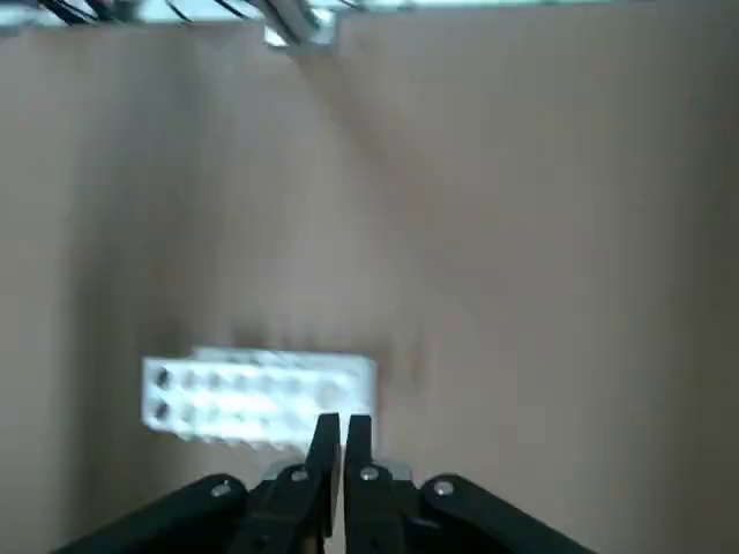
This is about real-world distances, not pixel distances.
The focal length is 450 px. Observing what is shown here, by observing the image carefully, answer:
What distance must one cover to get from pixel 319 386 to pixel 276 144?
0.972 ft

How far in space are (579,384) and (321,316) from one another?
0.289 m

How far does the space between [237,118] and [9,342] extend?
1.486 feet

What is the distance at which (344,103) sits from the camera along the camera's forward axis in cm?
52.4

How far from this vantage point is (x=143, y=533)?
0.087m

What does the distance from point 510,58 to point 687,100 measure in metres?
0.181

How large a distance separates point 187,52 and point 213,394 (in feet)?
1.418

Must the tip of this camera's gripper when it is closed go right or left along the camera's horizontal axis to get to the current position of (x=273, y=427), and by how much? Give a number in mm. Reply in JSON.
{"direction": "left", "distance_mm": 87}

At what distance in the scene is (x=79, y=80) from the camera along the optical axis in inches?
23.88

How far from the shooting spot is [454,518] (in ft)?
0.313

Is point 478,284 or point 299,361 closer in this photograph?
point 478,284

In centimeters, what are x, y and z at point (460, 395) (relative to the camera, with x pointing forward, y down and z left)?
(48.9, 12.7, -9.8)

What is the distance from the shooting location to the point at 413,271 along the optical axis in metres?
0.503

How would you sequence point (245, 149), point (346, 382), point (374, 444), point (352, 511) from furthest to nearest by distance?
point (245, 149) → point (374, 444) → point (346, 382) → point (352, 511)

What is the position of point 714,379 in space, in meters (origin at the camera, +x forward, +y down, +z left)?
(0.437, 0.099, -0.338)

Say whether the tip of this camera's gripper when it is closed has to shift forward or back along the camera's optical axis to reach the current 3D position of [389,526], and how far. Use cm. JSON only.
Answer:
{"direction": "back", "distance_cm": 7.4}

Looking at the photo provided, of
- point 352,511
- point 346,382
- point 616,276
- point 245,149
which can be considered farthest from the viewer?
point 245,149

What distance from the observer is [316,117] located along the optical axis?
0.531 metres

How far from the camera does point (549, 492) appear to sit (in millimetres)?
467

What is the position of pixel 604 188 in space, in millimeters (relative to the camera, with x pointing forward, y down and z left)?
(462, -94, -243)

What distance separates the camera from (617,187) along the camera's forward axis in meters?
0.460

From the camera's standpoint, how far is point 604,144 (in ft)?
1.519

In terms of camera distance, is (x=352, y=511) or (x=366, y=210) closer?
(x=352, y=511)

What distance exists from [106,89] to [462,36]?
0.469 m

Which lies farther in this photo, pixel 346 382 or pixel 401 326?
pixel 401 326

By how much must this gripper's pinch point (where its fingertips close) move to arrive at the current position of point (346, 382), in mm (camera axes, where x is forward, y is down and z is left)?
(268, 44, 14)

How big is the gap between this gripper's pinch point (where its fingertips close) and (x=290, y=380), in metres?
0.290
